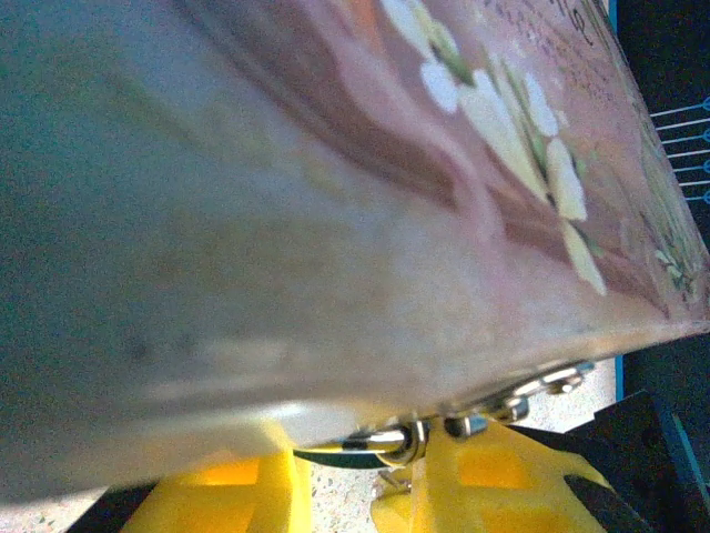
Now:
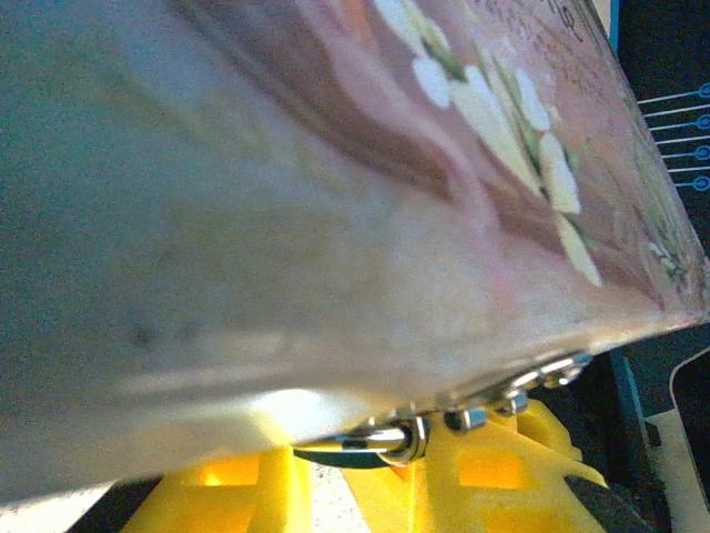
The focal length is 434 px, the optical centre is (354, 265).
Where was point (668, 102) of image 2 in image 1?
[674, 116]
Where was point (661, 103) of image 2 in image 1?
[667, 117]
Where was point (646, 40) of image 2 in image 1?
[647, 55]
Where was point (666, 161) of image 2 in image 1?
[676, 173]
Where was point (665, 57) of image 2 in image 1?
[667, 71]
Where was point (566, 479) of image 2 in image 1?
on the gripper
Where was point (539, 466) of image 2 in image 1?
on the gripper
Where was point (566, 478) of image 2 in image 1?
on the gripper
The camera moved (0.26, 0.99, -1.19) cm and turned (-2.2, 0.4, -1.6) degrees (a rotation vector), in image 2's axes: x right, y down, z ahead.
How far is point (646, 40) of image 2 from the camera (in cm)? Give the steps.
Same point in image 1: (647, 55)
Lens distortion: small
With the camera's turn undone = (647, 55) rotated by (2.2, -0.4, 1.6) degrees = (654, 44)
Parallax in x = 654 - 646 = 8 px, too small to triangulate
Estimated depth ~ 55.2 cm
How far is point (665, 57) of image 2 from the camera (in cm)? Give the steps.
Same point in image 1: (667, 71)
Lens distortion: small
With the camera's turn undone = (667, 71) rotated by (2.2, -0.4, 1.6) degrees = (673, 61)
Parallax in x = 673 - 665 = 8 px, too small to triangulate
Estimated depth ~ 53.9 cm
